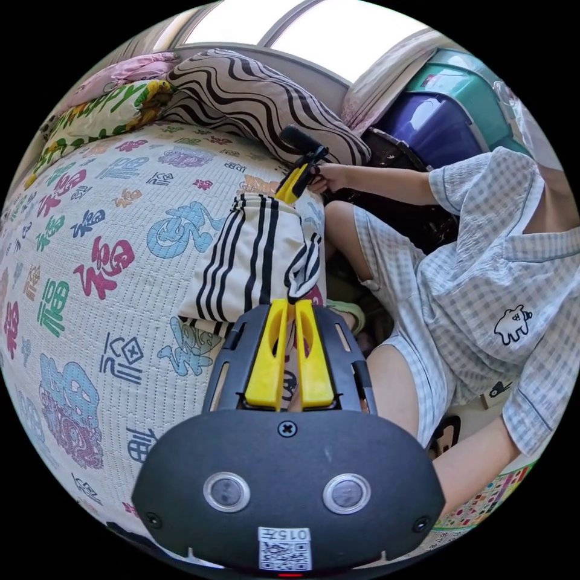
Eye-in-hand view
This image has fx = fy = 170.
Of pixel (330, 237) and pixel (388, 237), the camera is closer to pixel (388, 237).
The camera is separated from pixel (212, 339) by 25.1 cm.
Out of pixel (367, 225) and pixel (321, 195), closest to the camera is pixel (367, 225).
The distance from pixel (388, 237) to pixel (330, 237) is 21.0 cm.
The camera sees pixel (345, 192) at a depth of 68.2 cm.
The camera sees pixel (163, 335) at a depth of 21.4 cm.
The distance of pixel (212, 339) from pixel (345, 192) is about 79.6 cm.
